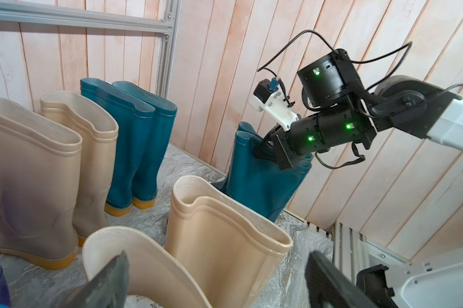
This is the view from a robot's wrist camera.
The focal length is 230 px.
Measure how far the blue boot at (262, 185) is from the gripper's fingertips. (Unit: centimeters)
I'd put it at 38.0 cm.
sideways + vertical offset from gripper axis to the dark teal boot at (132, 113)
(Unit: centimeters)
To line the gripper up with the dark teal boot at (132, 113) in its own frame, it should move 15.9 cm to the left and 7.1 cm down.
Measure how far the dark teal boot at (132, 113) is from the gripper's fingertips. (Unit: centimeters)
I'd put it at 37.4 cm.
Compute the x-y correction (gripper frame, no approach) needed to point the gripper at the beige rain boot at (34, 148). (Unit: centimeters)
Move the gripper 24.7 cm to the left and 6.5 cm down.
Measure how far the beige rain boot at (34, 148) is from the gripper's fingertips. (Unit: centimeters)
I'd put it at 32.5 cm.
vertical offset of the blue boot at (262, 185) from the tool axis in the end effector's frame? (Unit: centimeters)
The TCP, moving up or down in the end effector's frame to center on the blue boot at (262, 185), needs to go 20.9 cm down.
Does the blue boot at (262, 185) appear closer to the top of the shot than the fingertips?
Yes.
